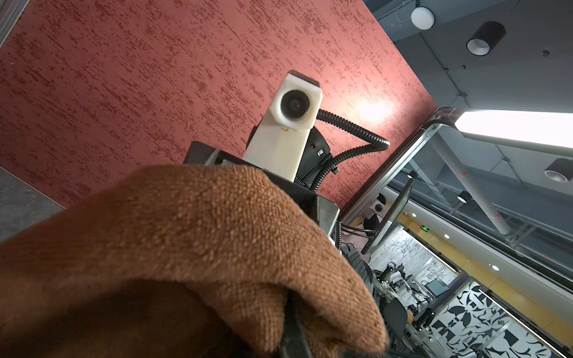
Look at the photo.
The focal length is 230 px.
Question: Using depth, how far is pixel (249, 220) from pixel (241, 86) in millimetres? Roughly is fine.
Answer: 643

Question: Say which is nearer to the lens: pixel (288, 158) or pixel (68, 103).
Answer: pixel (288, 158)

Question: Which of pixel (249, 220) and pixel (283, 56) is the camera farther from?
Answer: pixel (283, 56)

Question: Given pixel (397, 100) and pixel (301, 45), return the one farther from the camera.
Answer: pixel (397, 100)

Question: What's the camera's distance to pixel (241, 86) in millimetres? Roughly is fine.
Answer: 640

